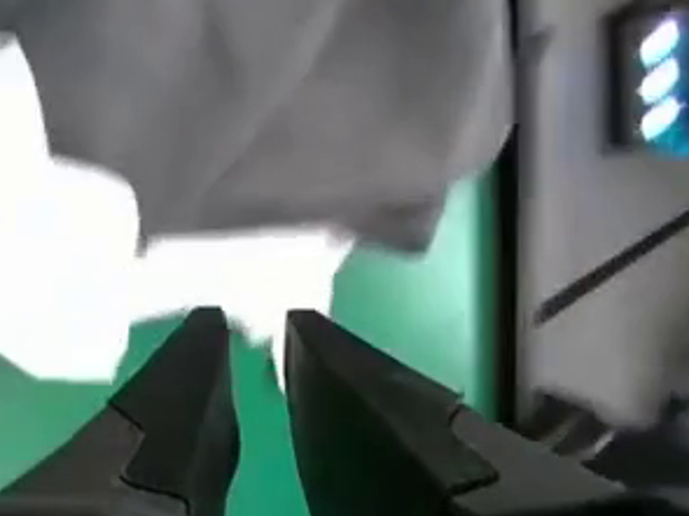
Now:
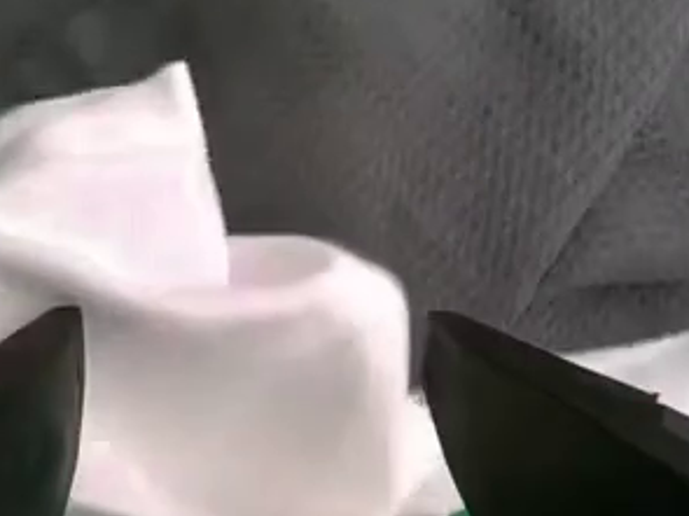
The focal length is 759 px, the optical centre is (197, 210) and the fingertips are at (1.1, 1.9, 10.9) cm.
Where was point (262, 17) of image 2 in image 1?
[65, 32]
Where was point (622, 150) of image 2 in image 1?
[258, 130]
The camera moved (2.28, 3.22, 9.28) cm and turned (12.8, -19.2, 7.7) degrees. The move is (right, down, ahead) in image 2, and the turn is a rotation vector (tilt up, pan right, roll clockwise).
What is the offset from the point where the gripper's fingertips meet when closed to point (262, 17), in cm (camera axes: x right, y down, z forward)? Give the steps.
Same point in image 1: (65, 32)
Lens distortion: small
With the camera's turn undone = (65, 32) rotated by (-12.8, 19.2, -7.7) degrees = (311, 208)
Parallax in y = 208 − 17 = 191 px
Pixels from centre = 208 − 210 = -2 px
Depth = (focal length × move down − pixels from centre × move ahead) ÷ parallax = (759 × 3.22 − (-2) × 9.28) ÷ 191 = (2443.98 − (-18.56)) ÷ 191 = 2462.54 ÷ 191 = 12.9 cm
Right of the camera = (x − centre x) × depth ÷ focal length = (262 − 197) × 12.9 ÷ 759 = 1.1 cm
Down from the camera = (y − centre y) × depth ÷ focal length = (17 − 210) × 12.9 ÷ 759 = -3.3 cm
From the fingertips = (right, down, depth) − fingertips = (1.1, -3.3, 12.9) − (1.1, 1.9, 10.9) = (0.0, -5.2, 2.0) cm
Between the fingers? no
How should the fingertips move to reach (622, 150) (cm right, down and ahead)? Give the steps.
Same point in image 1: (258, 130)
Lens distortion: small
With the camera's turn undone = (258, 130) rotated by (-12.8, 19.2, -7.7) degrees = (531, 275)
Parallax in y = 275 − 150 = 125 px
Pixels from centre = 275 − 210 = 65 px
Depth = (focal length × move down − pixels from centre × move ahead) ÷ parallax = (759 × 3.22 − 65 × 9.28) ÷ 125 = (2443.98 − 603.2) ÷ 125 = 1840.78 ÷ 125 = 14.7 cm
Right of the camera = (x − centre x) × depth ÷ focal length = (622 − 197) × 14.7 ÷ 759 = 8.2 cm
Down from the camera = (y − centre y) × depth ÷ focal length = (150 − 210) × 14.7 ÷ 759 = -1.2 cm
From the fingertips = (right, down, depth) − fingertips = (8.2, -1.2, 14.7) − (1.1, 1.9, 10.9) = (7.1, -3.1, 3.8) cm
Between the fingers? no
